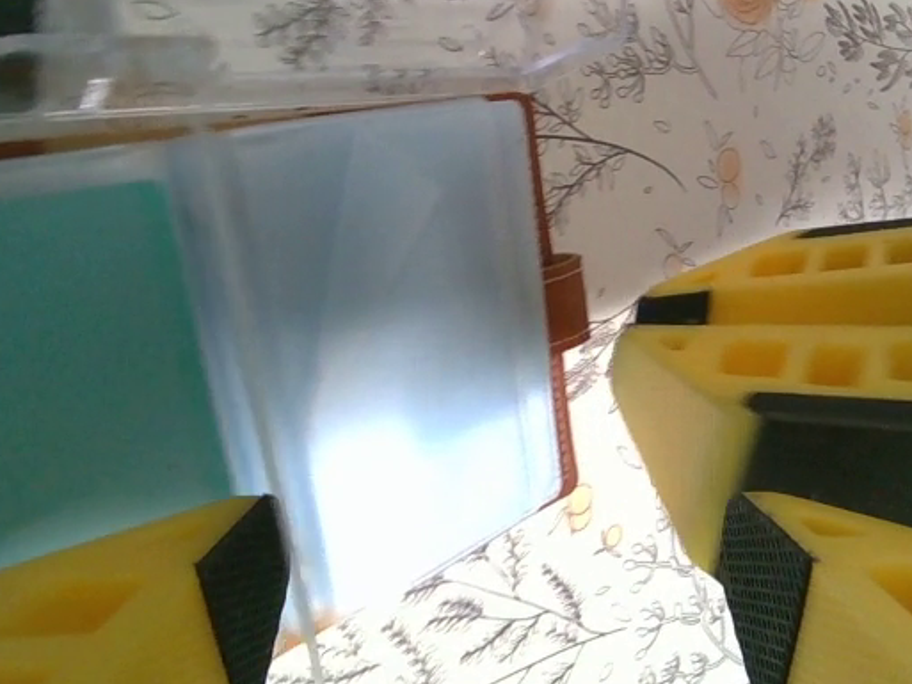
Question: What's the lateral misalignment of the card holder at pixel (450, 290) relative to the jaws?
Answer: left by 1.0 cm

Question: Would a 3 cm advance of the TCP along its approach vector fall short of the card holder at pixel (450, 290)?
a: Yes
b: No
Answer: a

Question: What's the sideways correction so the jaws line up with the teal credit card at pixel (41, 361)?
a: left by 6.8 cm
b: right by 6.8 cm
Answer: a

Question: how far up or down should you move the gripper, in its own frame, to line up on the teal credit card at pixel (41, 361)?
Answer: up by 1.6 cm

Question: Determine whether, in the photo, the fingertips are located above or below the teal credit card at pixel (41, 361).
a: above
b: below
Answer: b

